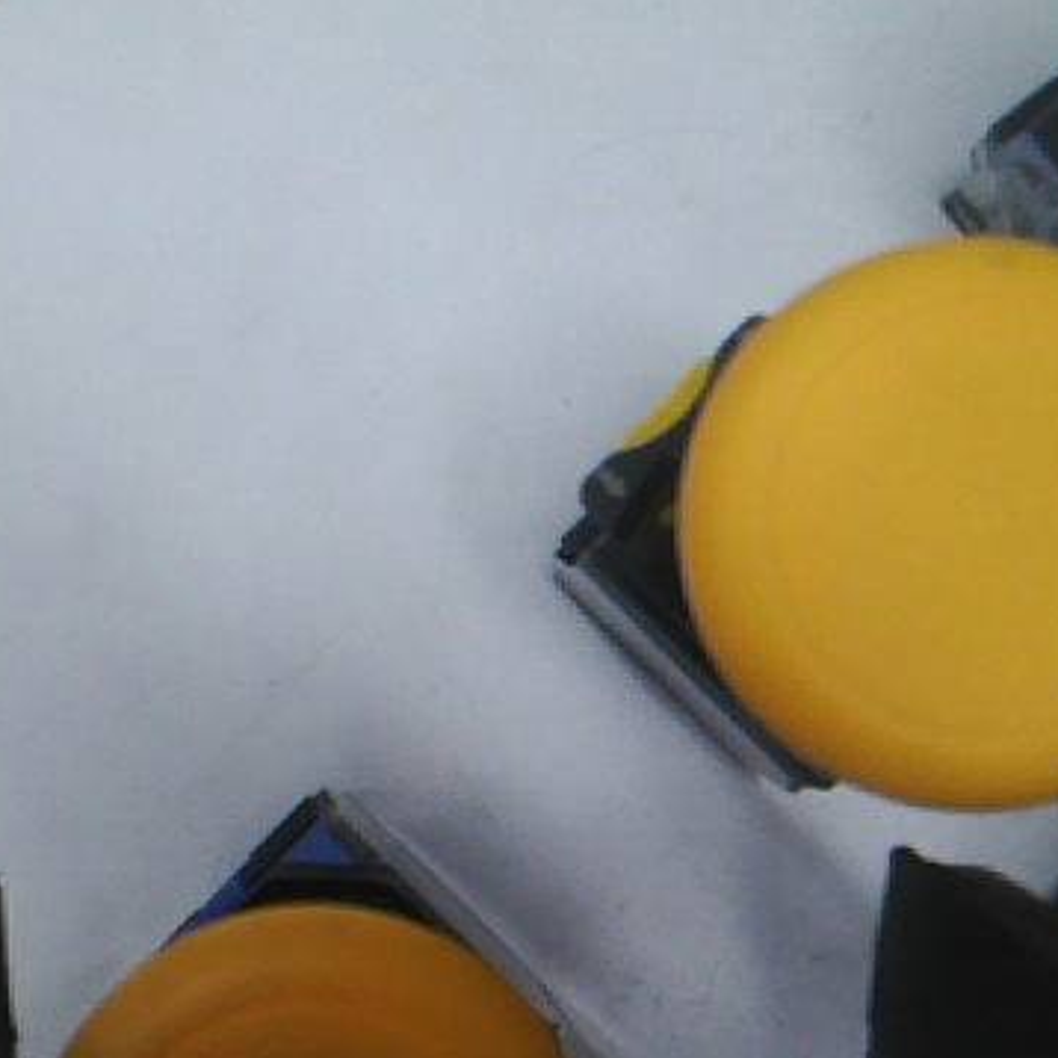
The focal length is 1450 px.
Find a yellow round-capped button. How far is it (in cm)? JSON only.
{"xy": [970, 506], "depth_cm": 9.5}
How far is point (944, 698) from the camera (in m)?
0.094
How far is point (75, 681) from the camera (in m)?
0.169
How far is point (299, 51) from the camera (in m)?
0.172
